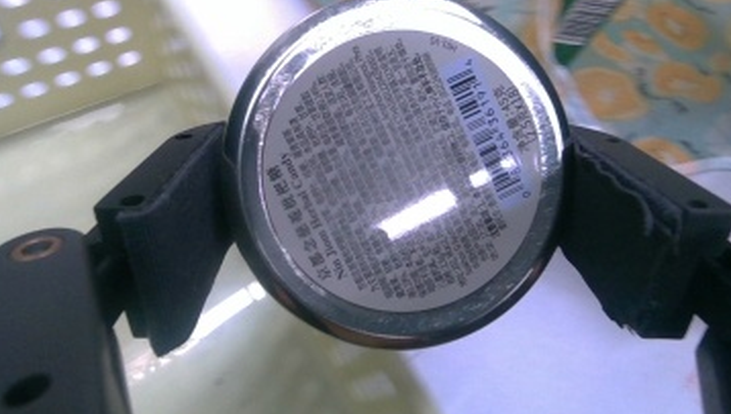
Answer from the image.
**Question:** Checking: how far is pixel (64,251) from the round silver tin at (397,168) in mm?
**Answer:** 54

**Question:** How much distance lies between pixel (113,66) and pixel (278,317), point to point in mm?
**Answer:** 151

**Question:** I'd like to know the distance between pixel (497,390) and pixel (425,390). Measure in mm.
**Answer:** 101

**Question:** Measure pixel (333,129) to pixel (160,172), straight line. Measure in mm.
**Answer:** 31

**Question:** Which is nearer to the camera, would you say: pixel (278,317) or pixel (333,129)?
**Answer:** pixel (333,129)

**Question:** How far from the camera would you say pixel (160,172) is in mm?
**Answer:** 76

